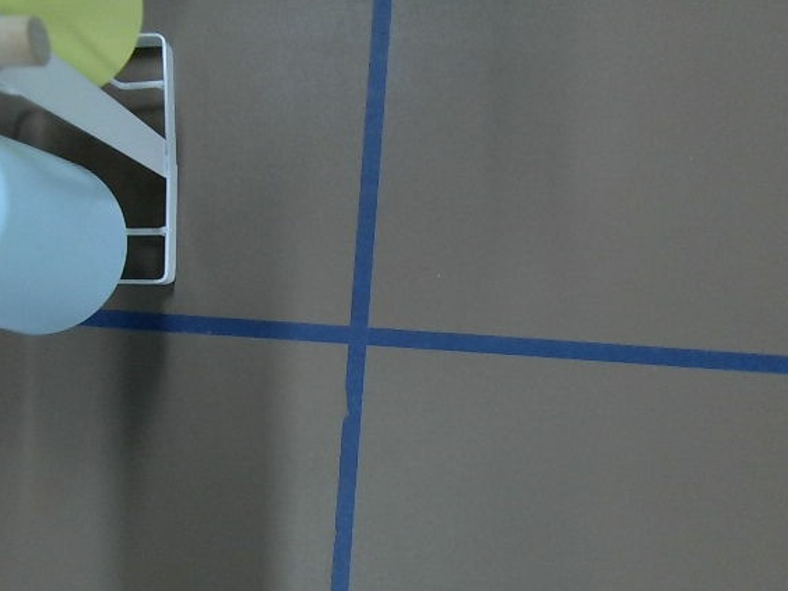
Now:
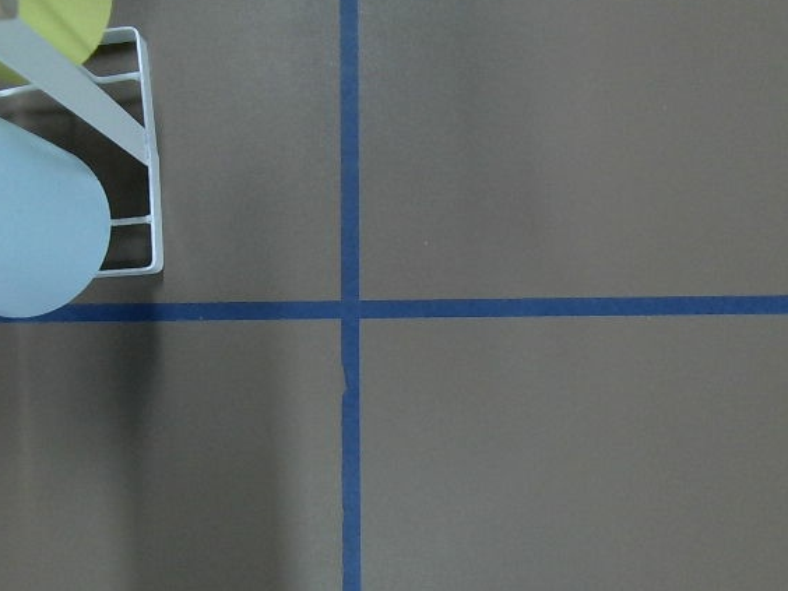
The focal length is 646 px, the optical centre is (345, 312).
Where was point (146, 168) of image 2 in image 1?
[164, 180]
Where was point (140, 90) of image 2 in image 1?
[163, 99]
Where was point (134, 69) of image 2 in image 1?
[158, 77]
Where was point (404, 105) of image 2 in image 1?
[428, 134]
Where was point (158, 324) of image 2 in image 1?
[166, 336]
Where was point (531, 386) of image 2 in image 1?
[531, 425]
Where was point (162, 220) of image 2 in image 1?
[177, 232]
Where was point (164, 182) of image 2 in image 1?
[181, 193]
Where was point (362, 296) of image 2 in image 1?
[371, 323]
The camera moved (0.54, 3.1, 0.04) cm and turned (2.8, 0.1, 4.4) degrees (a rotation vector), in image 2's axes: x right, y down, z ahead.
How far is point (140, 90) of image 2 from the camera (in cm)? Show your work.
Match in image 1: (163, 99)
Lens distortion: small
Without the rotation = (163, 99) rotated by (-2.8, -0.1, -4.4) degrees = (150, 148)
Disparity in y = 148 - 90 = 58 px
Pixels from centre = 148 - 312 = -164 px
Depth = (focal length * move down - pixels from centre * move ahead) / disparity = (646 * 3.1 - (-164) * 0.04) / 58 = (2002.6 - (-6.56)) / 58 = 2009.16 / 58 = 34.6 cm
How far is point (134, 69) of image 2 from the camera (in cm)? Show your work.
Match in image 1: (158, 77)
Lens distortion: small
Without the rotation = (158, 77) rotated by (-2.8, -0.1, -4.4) degrees = (144, 127)
Disparity in y = 127 - 69 = 58 px
Pixels from centre = 127 - 312 = -185 px
Depth = (focal length * move down - pixels from centre * move ahead) / disparity = (646 * 3.1 - (-185) * 0.04) / 58 = (2002.6 - (-7.4)) / 58 = 2010 / 58 = 34.7 cm
